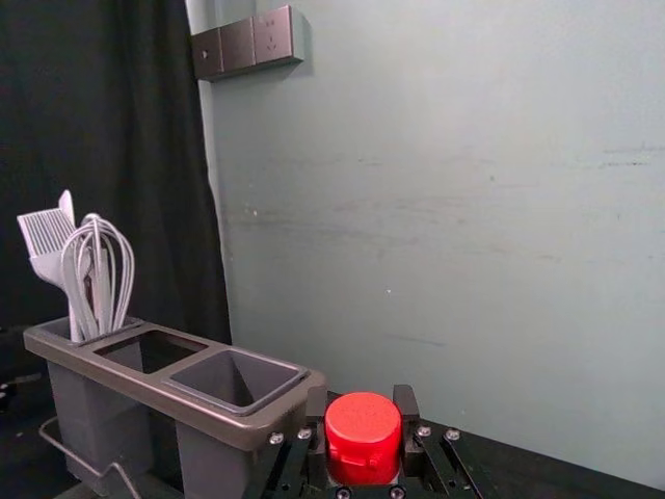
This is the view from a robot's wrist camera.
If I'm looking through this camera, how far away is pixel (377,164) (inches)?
Somewhere near 28.9 in.
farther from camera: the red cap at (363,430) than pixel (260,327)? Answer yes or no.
no
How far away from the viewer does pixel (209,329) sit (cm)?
96.0 cm, roughly.
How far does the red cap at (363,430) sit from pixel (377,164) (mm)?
approx 639 mm
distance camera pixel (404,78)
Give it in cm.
Maybe 67.7 cm.
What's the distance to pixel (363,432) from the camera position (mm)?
135 mm or so.
